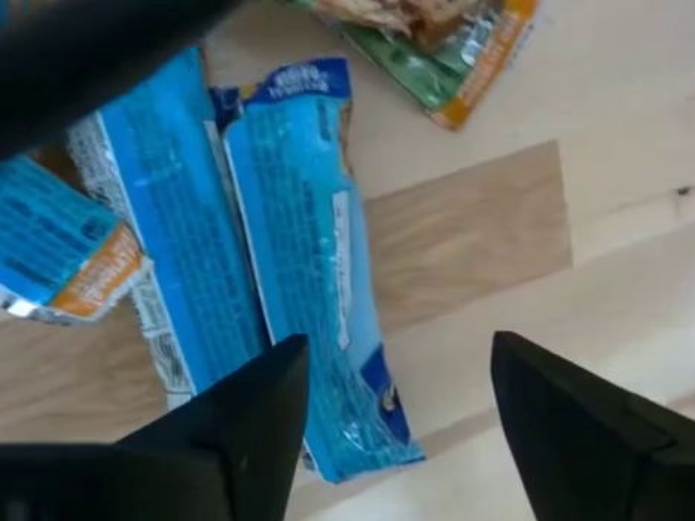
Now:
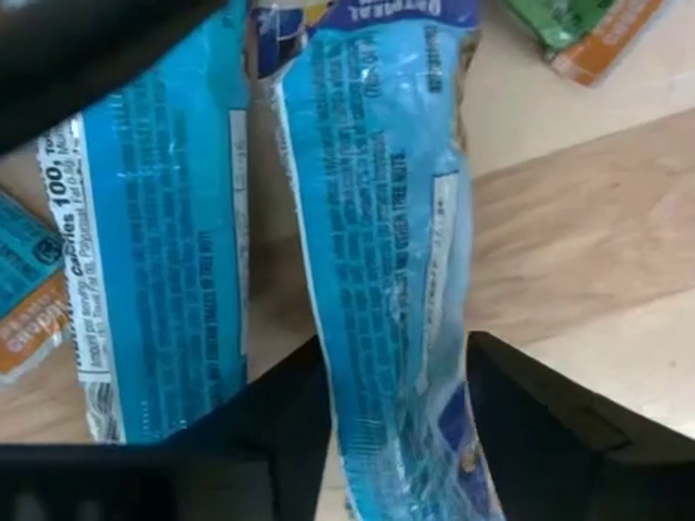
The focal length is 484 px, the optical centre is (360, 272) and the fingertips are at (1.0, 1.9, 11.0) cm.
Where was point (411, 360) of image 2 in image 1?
[331, 321]
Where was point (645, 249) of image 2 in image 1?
[509, 246]
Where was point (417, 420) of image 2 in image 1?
[341, 366]
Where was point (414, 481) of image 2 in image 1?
[342, 411]
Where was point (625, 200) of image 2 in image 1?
[492, 211]
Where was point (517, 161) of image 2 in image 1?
[413, 183]
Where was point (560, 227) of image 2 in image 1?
[447, 230]
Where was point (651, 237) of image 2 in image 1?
[513, 238]
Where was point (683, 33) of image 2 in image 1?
[518, 98]
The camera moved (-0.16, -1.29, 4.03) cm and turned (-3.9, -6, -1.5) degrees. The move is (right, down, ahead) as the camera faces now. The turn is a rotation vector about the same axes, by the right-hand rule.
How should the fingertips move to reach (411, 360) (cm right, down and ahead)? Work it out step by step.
In image 1: (331, 321)
Lens distortion: small
With the camera's turn undone = (331, 321) rotated by (3.9, 6, 1.5) degrees = (381, 288)
Disparity in y = 288 − 360 = -72 px
Pixels from centre = 288 − 272 = 16 px
Depth = (focal length × move down − pixels from centre × move ahead) ÷ disparity = (484 × (-1.29) − 16 × 4.03) ÷ (-72) = (-624.36 − 64.48) ÷ (-72) = -688.84 ÷ (-72) = 9.6 cm
Right of the camera = (x − centre x) × depth ÷ focal length = (411 − 360) × 9.6 ÷ 484 = 1.0 cm
Down from the camera = (y − centre y) × depth ÷ focal length = (360 − 272) × 9.6 ÷ 484 = 1.7 cm
Offset = (right, down, depth) − fingertips = (1.0, 1.7, 9.6) − (1.0, 1.9, 11.0) = (0.0, -0.2, -1.4) cm
Between the fingers? yes
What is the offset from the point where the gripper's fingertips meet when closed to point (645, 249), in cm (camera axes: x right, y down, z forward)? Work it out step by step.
In image 1: (509, 246)
Lens distortion: small
With the camera's turn undone = (509, 246) rotated by (3.9, 6, 1.5) degrees = (569, 216)
Disparity in x = 569 − 645 = -76 px
Pixels from centre = 569 − 360 = 209 px
Depth = (focal length × move right − pixels from centre × move ahead) ÷ disparity = (484 × (-0.16) − 209 × 4.03) ÷ (-76) = (-77.44 − 842.27) ÷ (-76) = -919.71 ÷ (-76) = 12.1 cm
Right of the camera = (x − centre x) × depth ÷ focal length = (645 − 360) × 12.1 ÷ 484 = 7.1 cm
Down from the camera = (y − centre y) × depth ÷ focal length = (249 − 272) × 12.1 ÷ 484 = -0.6 cm
Offset = (right, down, depth) − fingertips = (7.1, -0.6, 12.1) − (1.0, 1.9, 11.0) = (6.1, -2.5, 1.1) cm
Between the fingers? no
